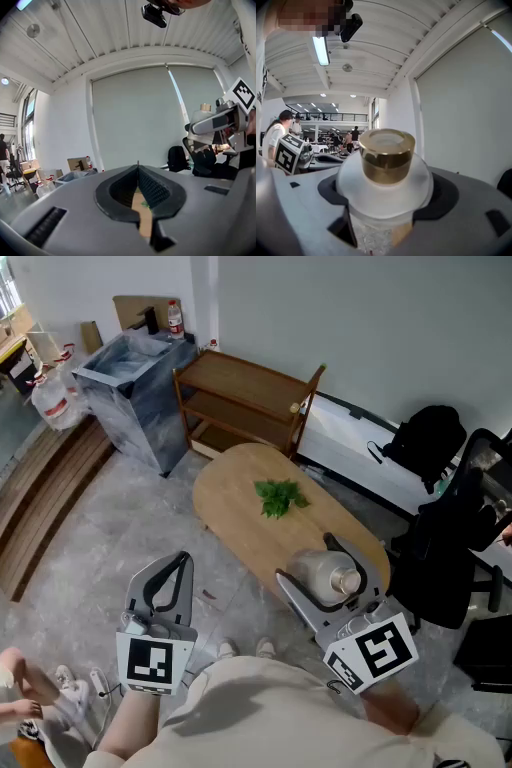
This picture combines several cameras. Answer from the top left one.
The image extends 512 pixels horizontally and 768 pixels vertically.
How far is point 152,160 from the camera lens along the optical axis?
125.6cm

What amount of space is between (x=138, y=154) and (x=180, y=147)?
743mm

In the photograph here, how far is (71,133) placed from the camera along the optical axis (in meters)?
1.34

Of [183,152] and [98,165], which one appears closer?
[183,152]

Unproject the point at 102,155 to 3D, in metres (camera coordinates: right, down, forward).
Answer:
(-0.506, 0.526, 1.405)

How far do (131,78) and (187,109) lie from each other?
132.5 cm

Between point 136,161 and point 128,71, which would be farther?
point 128,71

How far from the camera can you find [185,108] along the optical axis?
121.3 centimetres

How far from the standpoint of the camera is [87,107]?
134.6 centimetres

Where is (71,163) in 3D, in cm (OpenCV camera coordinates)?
(-118.4, 72.5, 130.9)

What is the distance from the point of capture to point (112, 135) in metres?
1.40

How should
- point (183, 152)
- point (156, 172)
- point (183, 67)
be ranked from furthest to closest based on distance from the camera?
1. point (183, 67)
2. point (183, 152)
3. point (156, 172)

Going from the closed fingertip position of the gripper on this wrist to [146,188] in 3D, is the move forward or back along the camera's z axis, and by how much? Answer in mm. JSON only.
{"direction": "back", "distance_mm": 31}

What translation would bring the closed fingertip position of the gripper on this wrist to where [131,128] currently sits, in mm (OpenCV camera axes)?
(36, -40, 1243)

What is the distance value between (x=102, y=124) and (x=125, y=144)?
59.2 centimetres

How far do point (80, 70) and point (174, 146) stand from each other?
247.8 cm

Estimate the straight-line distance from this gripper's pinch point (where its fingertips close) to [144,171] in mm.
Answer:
19

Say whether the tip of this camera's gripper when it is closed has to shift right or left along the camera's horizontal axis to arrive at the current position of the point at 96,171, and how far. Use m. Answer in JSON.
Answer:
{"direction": "left", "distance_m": 0.558}

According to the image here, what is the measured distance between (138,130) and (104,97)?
0.96m

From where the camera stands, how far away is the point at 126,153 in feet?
4.39

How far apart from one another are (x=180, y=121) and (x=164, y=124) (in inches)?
13.51

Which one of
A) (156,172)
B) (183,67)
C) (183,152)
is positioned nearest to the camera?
(156,172)

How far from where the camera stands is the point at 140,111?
1.34 meters

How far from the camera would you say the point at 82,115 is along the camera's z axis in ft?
4.32

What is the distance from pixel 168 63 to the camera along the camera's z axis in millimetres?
1280

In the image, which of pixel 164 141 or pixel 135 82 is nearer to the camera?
pixel 164 141

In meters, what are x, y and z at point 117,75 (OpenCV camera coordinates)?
(-0.250, -1.160, 1.475)
